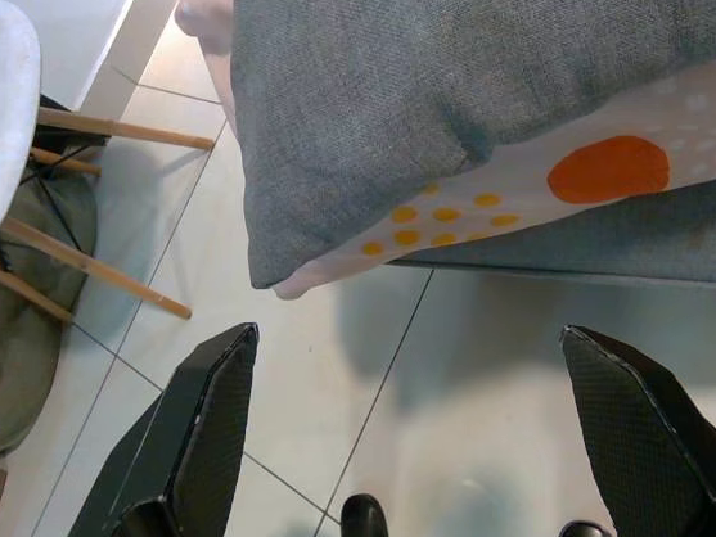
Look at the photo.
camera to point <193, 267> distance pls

The camera is 107.5 cm from point <193, 267>.

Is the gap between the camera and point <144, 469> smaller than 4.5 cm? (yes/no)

no

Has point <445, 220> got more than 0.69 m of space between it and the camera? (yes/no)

no

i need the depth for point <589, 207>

Close to 30.5 cm.

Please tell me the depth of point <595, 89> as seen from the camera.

Depth: 16.9 cm.

